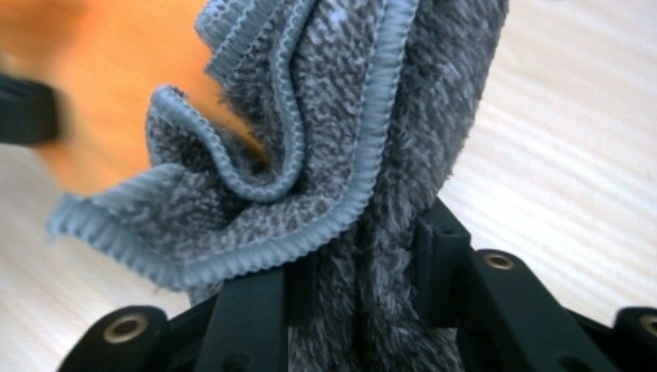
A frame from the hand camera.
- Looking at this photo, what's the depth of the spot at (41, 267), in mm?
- 173 mm from the camera.
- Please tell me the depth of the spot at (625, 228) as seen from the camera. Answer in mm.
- Approximately 185 mm.
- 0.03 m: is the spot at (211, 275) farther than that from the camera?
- Yes
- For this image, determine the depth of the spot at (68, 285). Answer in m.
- That's 0.170 m.
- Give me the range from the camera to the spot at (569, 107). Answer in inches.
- Close to 8.5 in.
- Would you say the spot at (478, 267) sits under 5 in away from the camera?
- Yes
